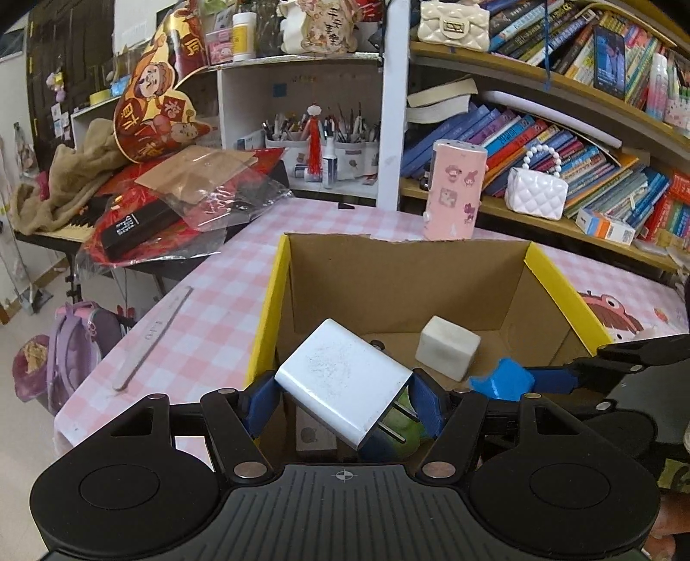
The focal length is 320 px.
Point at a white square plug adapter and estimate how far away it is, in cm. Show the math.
Position in the image: (340, 380)
Opposite edges: (312, 414), (367, 342)
Size in pixels = √((367 − 312)² + (414 − 342)²) = 91 px
Actual size ≈ 4.2 cm
Depth = focal length × actual size / size in pixels = 320 × 4.2 / 91 = 14.8 cm
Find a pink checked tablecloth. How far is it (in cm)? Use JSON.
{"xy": [207, 311], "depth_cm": 37.3}
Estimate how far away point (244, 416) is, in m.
0.10
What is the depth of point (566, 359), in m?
0.23
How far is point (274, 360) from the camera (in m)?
0.19
